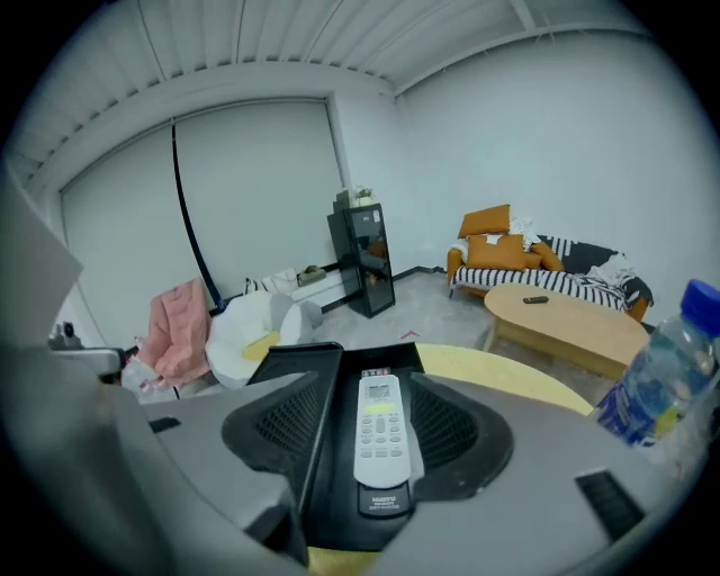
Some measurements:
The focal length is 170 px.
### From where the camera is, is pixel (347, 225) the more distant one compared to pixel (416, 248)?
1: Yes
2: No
2: No

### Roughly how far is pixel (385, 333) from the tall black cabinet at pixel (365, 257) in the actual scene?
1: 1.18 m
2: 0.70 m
2: 0.70 m

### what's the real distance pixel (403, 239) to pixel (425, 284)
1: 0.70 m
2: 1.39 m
1: 0.70 m

